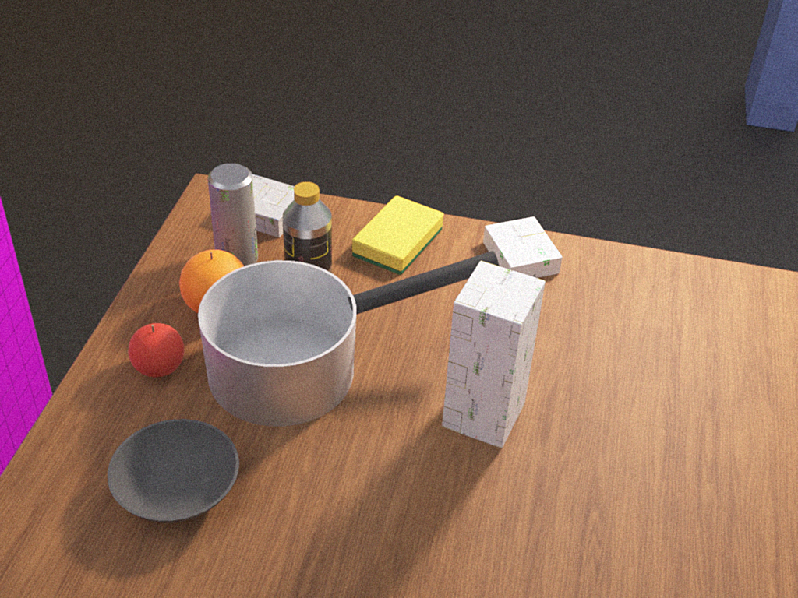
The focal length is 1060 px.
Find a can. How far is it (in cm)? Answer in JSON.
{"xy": [234, 212], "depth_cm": 127.5}
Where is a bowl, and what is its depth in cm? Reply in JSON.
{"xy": [173, 470], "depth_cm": 109.8}
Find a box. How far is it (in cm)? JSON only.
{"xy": [523, 247], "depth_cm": 135.5}
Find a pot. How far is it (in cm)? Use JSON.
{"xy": [293, 331], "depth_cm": 126.0}
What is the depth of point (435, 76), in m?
3.037
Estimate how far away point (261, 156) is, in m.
2.706
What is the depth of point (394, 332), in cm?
127.1
